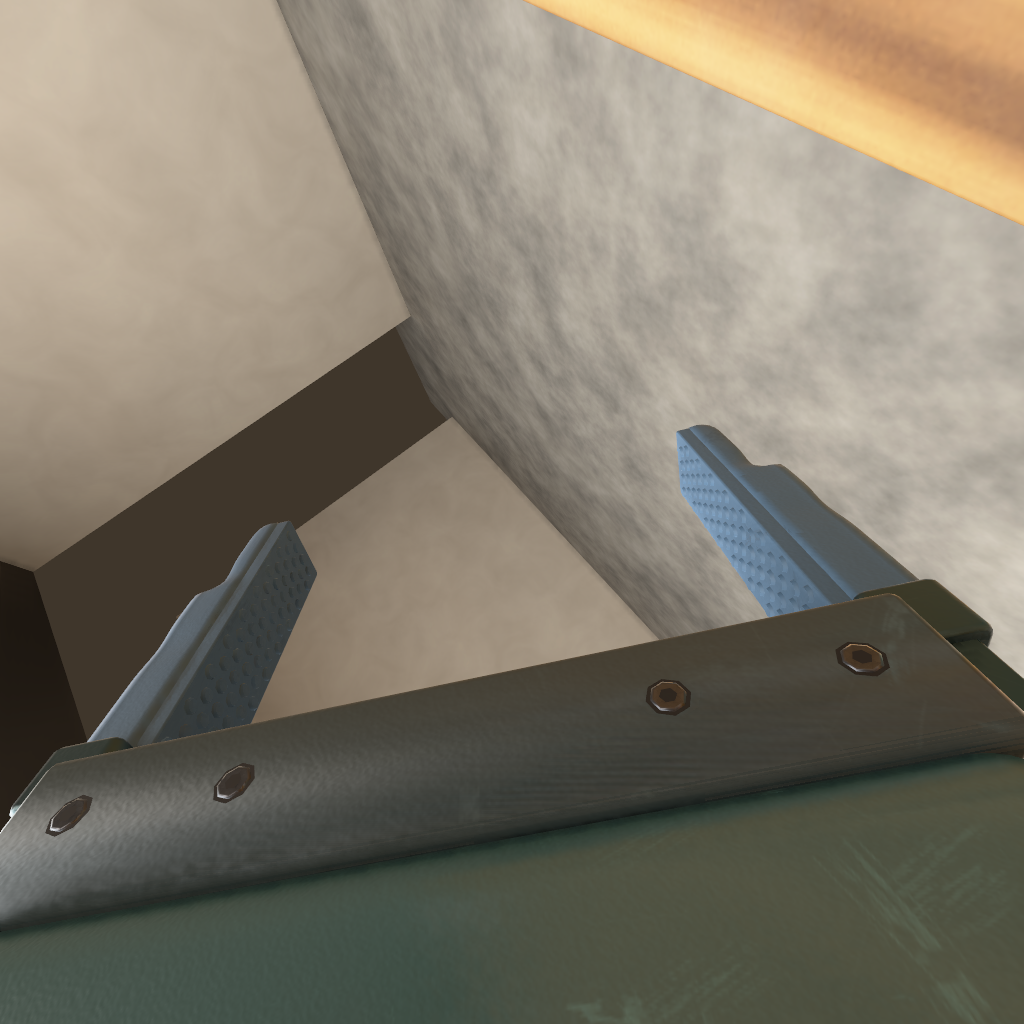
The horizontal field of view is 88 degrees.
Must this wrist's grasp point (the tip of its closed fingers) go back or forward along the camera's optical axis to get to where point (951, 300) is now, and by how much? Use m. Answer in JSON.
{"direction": "forward", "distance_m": 0.742}

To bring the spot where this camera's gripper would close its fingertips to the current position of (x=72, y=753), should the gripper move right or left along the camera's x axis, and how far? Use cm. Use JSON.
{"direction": "left", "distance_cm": 6.3}

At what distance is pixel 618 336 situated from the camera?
5.993 ft

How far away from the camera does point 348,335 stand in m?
3.857

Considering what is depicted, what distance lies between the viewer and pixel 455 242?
2.468 m

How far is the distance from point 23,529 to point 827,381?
4404mm

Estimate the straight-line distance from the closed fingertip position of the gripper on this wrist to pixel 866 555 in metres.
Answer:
0.093

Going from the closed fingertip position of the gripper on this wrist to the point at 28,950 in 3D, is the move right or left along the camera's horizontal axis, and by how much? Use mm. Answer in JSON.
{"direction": "left", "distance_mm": 38}

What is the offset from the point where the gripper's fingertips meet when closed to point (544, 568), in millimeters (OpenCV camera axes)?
(287, 489, 4393)

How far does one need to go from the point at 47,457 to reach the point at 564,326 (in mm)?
3173

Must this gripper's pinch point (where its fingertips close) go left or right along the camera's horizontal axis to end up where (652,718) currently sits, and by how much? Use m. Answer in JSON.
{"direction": "right", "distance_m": 0.022}

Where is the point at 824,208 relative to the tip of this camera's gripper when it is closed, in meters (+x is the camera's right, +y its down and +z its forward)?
(0.582, -0.557, 0.818)

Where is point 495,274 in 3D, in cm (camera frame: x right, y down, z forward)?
(-7.3, -104.9, 233.0)

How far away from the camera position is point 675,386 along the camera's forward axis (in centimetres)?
173.5

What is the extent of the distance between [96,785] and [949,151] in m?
0.242

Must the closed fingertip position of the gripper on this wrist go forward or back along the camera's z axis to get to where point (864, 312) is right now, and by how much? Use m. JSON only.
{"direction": "forward", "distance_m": 0.883}

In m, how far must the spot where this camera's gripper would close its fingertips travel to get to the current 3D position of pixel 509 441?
3.943

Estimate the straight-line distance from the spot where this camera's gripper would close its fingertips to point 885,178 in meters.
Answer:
1.083

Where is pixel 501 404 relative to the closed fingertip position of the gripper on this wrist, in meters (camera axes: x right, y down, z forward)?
(-0.064, -0.728, 3.429)

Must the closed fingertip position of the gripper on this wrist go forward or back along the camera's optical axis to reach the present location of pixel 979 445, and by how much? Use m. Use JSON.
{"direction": "forward", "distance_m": 0.863}
